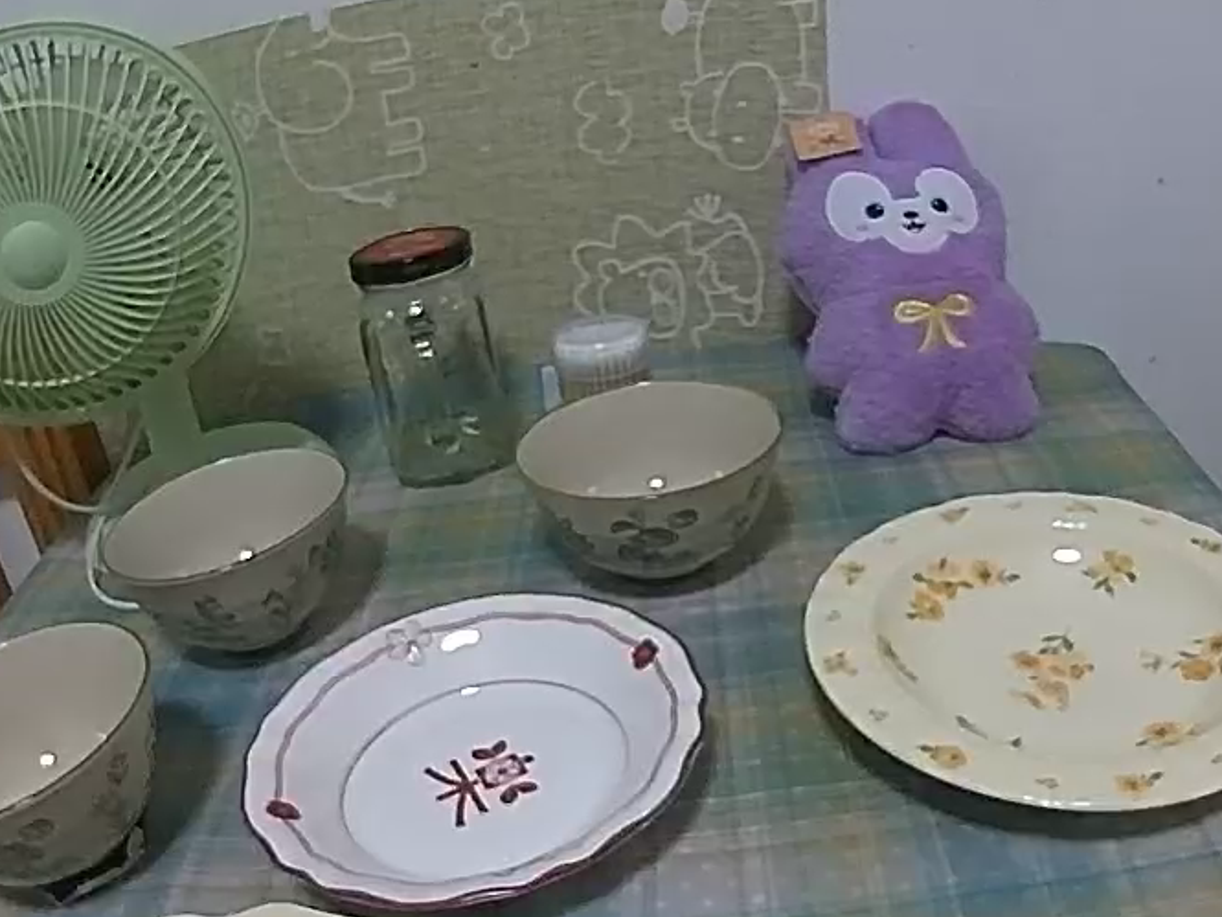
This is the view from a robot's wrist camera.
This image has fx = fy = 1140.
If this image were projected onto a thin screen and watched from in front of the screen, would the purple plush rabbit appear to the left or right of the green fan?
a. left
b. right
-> b
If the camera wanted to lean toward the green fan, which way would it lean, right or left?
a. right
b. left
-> b
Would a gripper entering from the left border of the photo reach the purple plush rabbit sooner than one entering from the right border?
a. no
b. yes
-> a
